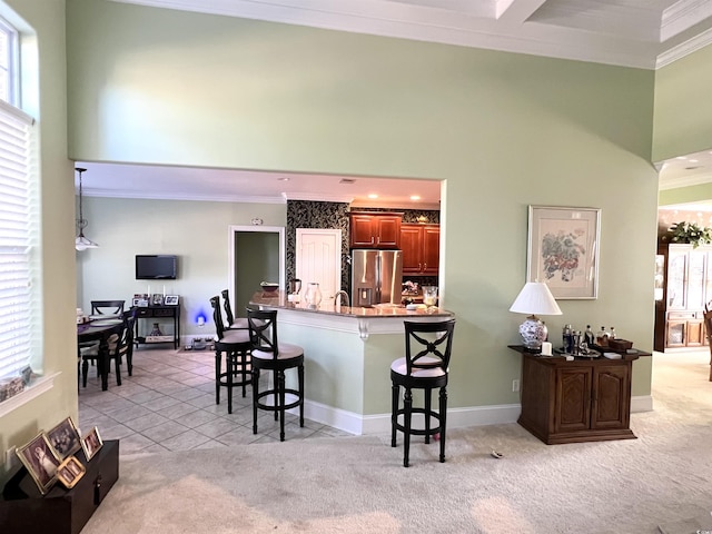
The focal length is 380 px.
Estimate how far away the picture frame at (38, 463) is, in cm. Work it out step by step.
Opposite edges: (27, 442), (55, 483)
True span: about 27.1 cm
Span in pixels = sqrt((55 - 27)^2 + (483 - 442)^2) = 50 px
Distance from the camera = focal length * true span / span in pixels = 380 * 27.1 / 50 = 206.0 cm
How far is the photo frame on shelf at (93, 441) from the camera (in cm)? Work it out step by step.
Opposite edges: (96, 426), (87, 461)
True span: about 23.3 cm
Span in pixels = sqrt((96 - 87)^2 + (461 - 426)^2) = 36 px
Distance from the camera = focal length * true span / span in pixels = 380 * 23.3 / 36 = 245.9 cm
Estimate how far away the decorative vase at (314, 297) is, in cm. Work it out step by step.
Opposite edges: (315, 282), (311, 308)
True span: about 26.7 cm
Span in pixels = sqrt((315 - 311)^2 + (308 - 282)^2) = 26 px
Distance from the camera = focal length * true span / span in pixels = 380 * 26.7 / 26 = 390.2 cm
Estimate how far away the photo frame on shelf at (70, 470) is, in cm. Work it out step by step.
Opposite edges: (79, 461), (60, 483)
True span: about 16.3 cm
Span in pixels = sqrt((79 - 60)^2 + (483 - 461)^2) = 29 px
Distance from the camera = focal length * true span / span in pixels = 380 * 16.3 / 29 = 213.6 cm
